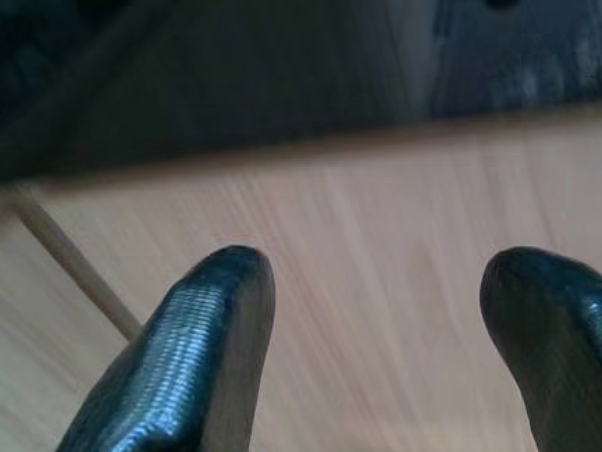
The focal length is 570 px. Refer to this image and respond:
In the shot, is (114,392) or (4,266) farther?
(4,266)

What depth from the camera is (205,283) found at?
7.6 centimetres

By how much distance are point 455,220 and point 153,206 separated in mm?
146

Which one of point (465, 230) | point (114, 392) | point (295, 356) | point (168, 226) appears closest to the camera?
point (114, 392)

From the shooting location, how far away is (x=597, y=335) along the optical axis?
0.204ft

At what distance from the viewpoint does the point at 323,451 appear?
442 mm

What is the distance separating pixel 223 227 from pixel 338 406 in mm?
175

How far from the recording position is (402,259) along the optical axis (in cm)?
26.4

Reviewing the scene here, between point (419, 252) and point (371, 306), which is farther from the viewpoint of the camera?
point (371, 306)

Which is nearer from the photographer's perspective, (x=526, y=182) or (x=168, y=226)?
(x=526, y=182)

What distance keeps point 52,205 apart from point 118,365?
0.260 metres

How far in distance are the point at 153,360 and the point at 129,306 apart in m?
0.314

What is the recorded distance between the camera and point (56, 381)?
327 millimetres

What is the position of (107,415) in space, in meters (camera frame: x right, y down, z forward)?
(-0.020, 0.020, 0.060)

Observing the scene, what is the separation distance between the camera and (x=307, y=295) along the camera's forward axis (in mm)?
303

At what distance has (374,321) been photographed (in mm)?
305

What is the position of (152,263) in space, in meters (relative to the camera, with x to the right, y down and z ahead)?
(-0.083, 0.021, 0.319)

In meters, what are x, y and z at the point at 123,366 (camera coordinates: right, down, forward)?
(-0.020, 0.016, 0.064)

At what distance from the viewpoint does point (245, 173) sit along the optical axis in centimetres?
24.8

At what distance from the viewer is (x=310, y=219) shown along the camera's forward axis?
26.0 cm

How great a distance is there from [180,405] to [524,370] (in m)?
0.055

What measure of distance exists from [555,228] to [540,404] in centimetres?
16.6

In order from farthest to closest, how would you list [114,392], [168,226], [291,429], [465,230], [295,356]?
[291,429] → [295,356] → [168,226] → [465,230] → [114,392]
